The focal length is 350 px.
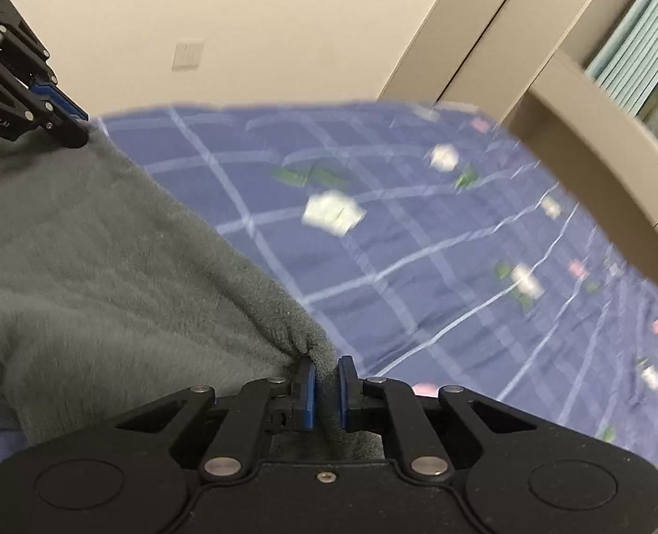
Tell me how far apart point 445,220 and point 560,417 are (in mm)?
225

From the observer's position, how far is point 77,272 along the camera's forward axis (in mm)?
138

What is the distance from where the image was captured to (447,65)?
1.246 meters

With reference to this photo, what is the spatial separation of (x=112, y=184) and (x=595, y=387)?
19.10 inches

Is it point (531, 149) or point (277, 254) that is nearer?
point (277, 254)

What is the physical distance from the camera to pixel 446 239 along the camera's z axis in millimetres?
326

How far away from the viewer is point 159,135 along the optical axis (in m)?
0.256

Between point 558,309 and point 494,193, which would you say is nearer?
point 558,309

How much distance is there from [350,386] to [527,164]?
0.736m

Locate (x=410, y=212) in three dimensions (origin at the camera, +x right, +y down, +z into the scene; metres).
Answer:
(0.077, -0.051, 0.325)

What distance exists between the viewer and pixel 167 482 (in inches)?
1.85

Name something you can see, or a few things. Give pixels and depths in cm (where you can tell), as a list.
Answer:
- quilt (417, 262): 28.4 cm
- teal curtain (643, 26)

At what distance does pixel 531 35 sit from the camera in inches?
37.25

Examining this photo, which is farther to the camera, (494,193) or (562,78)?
(562,78)

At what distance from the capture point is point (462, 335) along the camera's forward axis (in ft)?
0.832

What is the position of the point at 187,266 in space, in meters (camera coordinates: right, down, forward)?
(-0.067, -0.001, 0.158)

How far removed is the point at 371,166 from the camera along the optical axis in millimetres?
350

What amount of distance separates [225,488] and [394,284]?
219 millimetres
